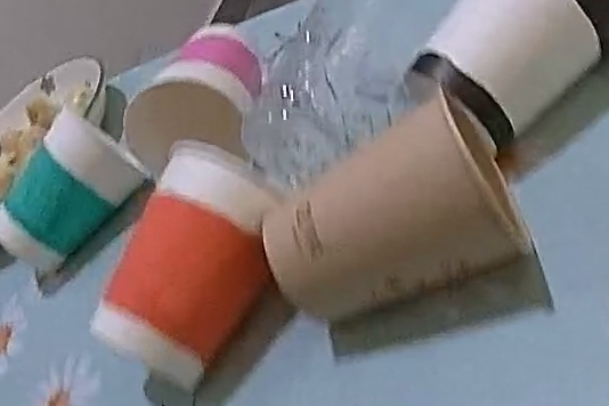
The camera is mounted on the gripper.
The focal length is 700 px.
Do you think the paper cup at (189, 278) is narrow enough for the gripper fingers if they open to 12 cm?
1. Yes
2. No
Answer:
1
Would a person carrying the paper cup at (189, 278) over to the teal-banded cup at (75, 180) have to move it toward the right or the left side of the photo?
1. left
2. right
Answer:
1
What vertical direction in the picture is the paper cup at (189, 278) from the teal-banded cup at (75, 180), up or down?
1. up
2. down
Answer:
2
